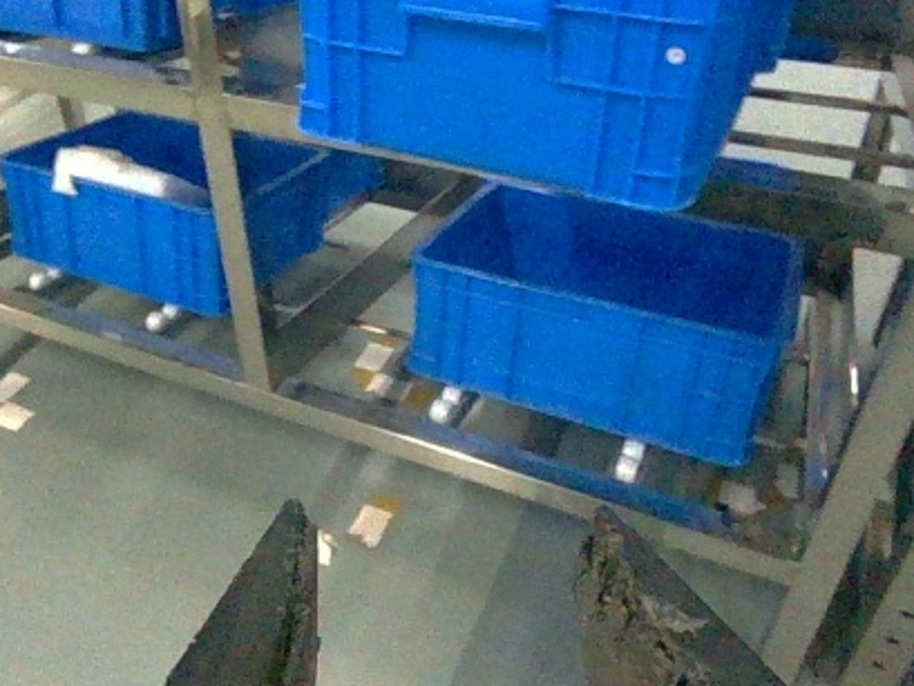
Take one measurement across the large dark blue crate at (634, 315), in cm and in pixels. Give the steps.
Physical size ~ 41.7 cm
Edges: (419, 252), (777, 358)
Apparent size = sqrt((777 - 419)**2 + (358 - 252)**2) = 373 px
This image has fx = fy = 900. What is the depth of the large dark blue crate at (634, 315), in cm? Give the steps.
Depth = focal length * physical size / apparent size = 900 * 41.7 / 373 = 100.6 cm
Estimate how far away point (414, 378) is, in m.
1.513
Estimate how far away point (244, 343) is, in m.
1.099
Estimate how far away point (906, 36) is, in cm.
119.3
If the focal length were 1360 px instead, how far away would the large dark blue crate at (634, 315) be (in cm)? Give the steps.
Depth = focal length * physical size / apparent size = 1360 * 41.7 / 373 = 152.0 cm
